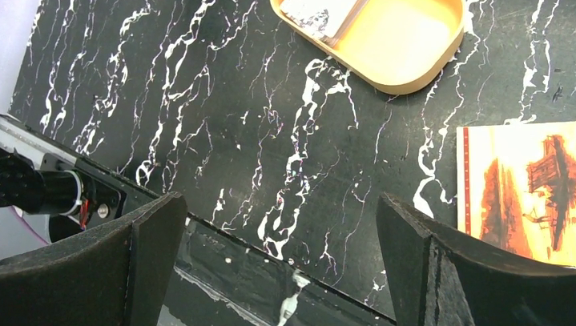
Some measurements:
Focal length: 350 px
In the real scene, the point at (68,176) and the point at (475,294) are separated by 56 centimeters, point to point.
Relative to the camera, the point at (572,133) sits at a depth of 25 centimeters.
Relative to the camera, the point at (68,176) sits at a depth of 50 centimeters.
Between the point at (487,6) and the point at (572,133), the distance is 13 centimeters.
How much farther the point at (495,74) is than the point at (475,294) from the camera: 22 centimeters.
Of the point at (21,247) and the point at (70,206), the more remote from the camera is the point at (21,247).
